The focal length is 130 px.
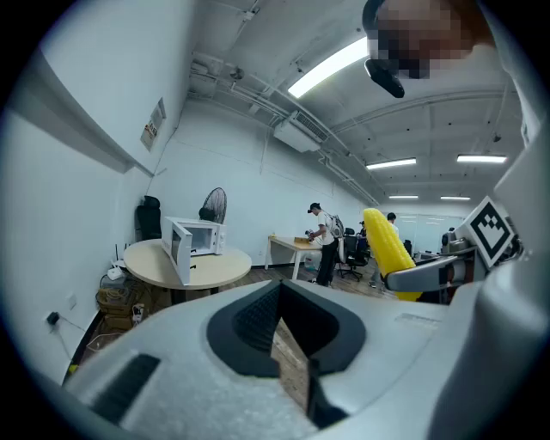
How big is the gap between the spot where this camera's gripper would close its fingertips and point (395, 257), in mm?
154

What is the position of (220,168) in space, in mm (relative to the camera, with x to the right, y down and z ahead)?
(-1025, -878, 2101)

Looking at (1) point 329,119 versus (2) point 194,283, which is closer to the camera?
(2) point 194,283

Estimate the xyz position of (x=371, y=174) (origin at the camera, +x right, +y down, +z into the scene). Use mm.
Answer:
(2888, -1323, 3404)

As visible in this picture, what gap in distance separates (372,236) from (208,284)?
2.309 feet

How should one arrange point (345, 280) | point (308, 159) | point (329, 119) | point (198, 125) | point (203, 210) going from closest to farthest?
point (203, 210)
point (198, 125)
point (329, 119)
point (345, 280)
point (308, 159)

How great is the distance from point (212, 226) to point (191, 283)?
0.51 m

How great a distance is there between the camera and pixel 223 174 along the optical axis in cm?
214.9

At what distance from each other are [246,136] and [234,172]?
797mm

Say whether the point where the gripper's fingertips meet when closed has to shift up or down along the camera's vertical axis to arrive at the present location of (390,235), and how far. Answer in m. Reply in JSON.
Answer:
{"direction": "up", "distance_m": 0.028}

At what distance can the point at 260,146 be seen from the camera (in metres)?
2.49

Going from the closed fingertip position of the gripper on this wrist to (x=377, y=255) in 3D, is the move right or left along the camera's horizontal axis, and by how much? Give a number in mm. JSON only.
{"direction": "right", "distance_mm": 146}

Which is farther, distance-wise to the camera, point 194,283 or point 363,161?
point 363,161

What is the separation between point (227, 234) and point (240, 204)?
0.60m

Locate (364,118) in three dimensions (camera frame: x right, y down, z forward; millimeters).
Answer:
(1716, -1979, 1908)

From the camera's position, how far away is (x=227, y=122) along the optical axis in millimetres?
2027

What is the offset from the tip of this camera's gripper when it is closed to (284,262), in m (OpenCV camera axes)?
(0.155, 1.077, 3.028)

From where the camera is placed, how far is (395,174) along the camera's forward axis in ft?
11.85

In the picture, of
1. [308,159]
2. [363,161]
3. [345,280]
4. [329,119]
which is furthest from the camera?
[363,161]

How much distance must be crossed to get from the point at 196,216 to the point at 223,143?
4.612ft

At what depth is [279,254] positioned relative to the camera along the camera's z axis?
3013 millimetres

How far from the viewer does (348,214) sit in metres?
4.86

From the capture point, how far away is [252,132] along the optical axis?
7.668ft

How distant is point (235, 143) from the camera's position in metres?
2.19

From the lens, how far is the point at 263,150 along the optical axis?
2.53 metres

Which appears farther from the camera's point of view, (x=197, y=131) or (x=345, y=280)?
(x=345, y=280)

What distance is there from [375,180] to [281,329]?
498.5 cm
